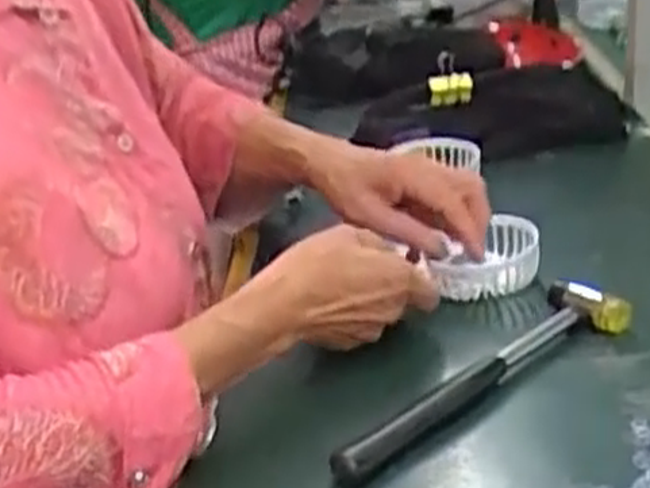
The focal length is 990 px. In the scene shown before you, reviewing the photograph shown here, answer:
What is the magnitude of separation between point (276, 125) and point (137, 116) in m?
0.125

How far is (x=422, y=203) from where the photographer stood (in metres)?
0.720

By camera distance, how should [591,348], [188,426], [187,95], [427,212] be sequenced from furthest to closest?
[187,95]
[427,212]
[591,348]
[188,426]

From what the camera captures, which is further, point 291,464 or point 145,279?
point 145,279

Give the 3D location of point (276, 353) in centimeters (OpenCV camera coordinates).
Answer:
(-2.9, 6.6, 61.0)

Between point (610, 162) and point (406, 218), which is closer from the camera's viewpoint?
point (406, 218)

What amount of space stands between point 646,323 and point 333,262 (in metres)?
0.215

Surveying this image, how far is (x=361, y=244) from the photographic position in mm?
635

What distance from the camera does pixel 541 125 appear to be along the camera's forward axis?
92.3 centimetres

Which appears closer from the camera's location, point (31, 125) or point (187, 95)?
point (31, 125)

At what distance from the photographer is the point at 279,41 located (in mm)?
1225

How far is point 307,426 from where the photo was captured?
1.914 ft

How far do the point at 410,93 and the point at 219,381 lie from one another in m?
0.406

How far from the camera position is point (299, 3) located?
1338 mm

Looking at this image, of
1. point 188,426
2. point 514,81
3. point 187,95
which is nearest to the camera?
point 188,426

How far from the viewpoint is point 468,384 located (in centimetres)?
60.2

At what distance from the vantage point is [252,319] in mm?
585

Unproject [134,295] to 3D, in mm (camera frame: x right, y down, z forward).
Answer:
(-114, 32, 628)

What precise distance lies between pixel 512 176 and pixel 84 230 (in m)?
0.445

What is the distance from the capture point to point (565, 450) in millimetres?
542

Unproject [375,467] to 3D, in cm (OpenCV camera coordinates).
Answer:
(2.8, 12.3, 54.8)

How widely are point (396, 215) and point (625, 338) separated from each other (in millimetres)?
189

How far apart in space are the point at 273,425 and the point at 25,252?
0.168m
